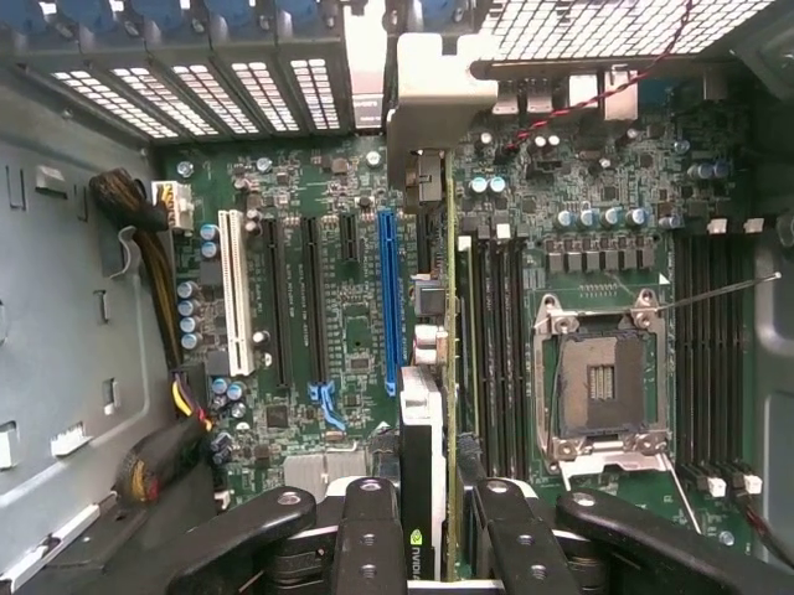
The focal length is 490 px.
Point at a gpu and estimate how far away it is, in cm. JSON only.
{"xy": [423, 435], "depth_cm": 12.6}
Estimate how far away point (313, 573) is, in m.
0.095
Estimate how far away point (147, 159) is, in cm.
25.1
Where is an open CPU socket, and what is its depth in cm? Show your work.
Location: (601, 378)
Edge pixels: (597, 310), (605, 465)
Apparent size = √((605 − 597)² + (465 − 310)²) = 155 px
True size ≈ 8.6 cm
Distance = focal length × true size / apparent size = 490 × 8.6 / 155 = 27.2 cm
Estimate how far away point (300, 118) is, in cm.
22.8
